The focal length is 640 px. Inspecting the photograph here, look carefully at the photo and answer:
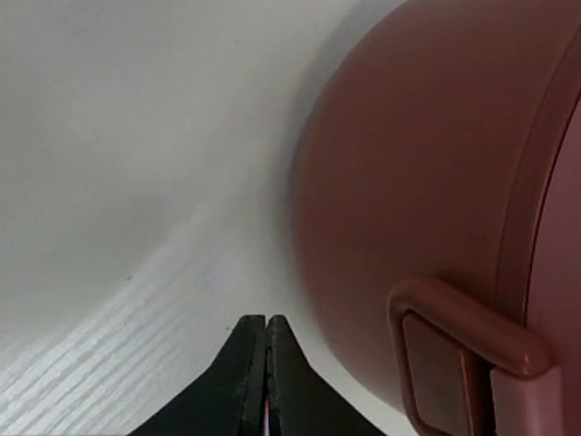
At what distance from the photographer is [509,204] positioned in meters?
0.107

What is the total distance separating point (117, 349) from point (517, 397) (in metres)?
0.116

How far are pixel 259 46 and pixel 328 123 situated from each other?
3.3 centimetres

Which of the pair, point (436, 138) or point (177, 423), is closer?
point (177, 423)

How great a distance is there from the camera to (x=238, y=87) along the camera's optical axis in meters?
0.186

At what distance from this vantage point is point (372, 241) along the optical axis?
5.84 inches

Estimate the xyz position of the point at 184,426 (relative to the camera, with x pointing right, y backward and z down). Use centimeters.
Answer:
(-1.4, -8.3, 2.8)

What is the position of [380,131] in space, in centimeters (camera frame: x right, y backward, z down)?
(2.0, -14.9, -2.0)

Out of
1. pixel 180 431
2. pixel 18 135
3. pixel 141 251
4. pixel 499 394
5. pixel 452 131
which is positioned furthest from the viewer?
pixel 141 251

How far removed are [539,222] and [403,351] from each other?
3.9 cm

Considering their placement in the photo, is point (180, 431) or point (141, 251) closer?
point (180, 431)

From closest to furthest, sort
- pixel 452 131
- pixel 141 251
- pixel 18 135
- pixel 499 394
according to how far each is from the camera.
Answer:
pixel 499 394, pixel 452 131, pixel 18 135, pixel 141 251

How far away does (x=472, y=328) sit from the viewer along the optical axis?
0.345 feet

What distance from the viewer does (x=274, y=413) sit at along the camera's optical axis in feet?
0.292

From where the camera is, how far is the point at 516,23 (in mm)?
124

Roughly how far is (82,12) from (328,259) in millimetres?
90

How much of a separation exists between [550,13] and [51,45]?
0.114m

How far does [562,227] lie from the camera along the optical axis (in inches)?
3.91

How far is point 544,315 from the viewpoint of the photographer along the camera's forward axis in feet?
0.330

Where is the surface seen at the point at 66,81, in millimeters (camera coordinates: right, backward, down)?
(-57, -161, -35)

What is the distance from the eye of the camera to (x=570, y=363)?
0.099 m

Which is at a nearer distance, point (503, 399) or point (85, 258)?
point (503, 399)

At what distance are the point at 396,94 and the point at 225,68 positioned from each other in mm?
57
